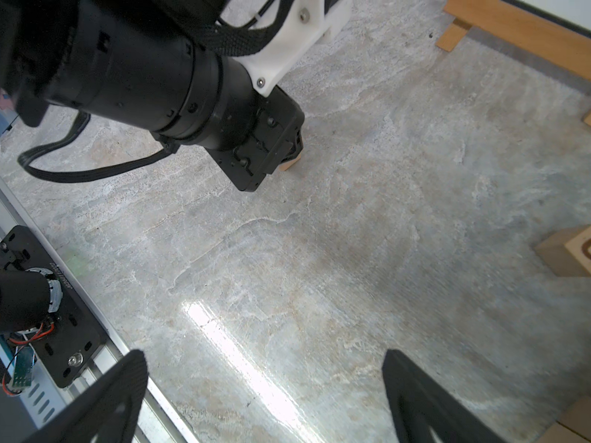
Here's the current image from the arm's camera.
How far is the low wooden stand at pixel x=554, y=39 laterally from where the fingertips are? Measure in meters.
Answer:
right by 0.235 meters
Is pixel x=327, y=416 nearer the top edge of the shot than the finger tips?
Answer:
no
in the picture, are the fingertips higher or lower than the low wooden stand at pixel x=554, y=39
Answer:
lower
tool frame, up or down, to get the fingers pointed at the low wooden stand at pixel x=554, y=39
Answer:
up
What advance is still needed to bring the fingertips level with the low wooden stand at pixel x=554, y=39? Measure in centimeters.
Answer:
approx. 18.8 centimeters
